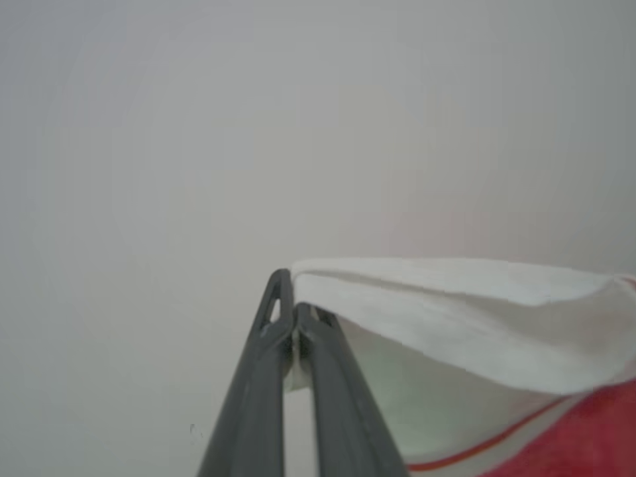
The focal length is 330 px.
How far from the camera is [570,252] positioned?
1.062 feet

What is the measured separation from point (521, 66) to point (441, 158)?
12.3 cm

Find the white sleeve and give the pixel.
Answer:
[468, 331]

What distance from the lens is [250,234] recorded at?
313 mm

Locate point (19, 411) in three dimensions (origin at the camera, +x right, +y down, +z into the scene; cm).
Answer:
(-29.2, 17.1, 29.0)

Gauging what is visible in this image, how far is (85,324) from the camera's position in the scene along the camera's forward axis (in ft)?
0.980

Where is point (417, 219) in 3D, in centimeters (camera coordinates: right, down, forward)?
(9.8, -1.9, 32.8)

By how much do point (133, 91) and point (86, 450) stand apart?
35.9 cm

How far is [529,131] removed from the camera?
318 millimetres

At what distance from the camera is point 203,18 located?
12.41 inches

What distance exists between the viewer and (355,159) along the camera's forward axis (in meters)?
0.315

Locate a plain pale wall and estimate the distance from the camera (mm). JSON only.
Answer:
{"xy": [70, 132], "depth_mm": 311}

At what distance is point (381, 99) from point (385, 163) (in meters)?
0.062

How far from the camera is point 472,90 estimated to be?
316 millimetres

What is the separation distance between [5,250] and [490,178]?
1.584 feet

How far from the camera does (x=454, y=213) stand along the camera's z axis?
0.327 metres
